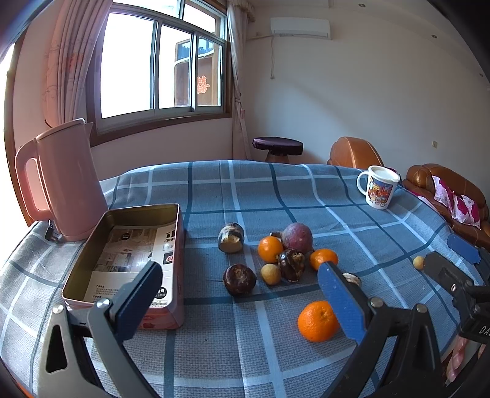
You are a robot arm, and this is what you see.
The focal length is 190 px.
true width of the small yellow longan at pixel (270, 273): 2.5 centimeters.
which nearer the small yellow longan at pixel (270, 273) or the blue checked tablecloth at pixel (276, 196): The small yellow longan.
distance from camera to the purple passion fruit at pixel (297, 238): 25.0 centimeters.
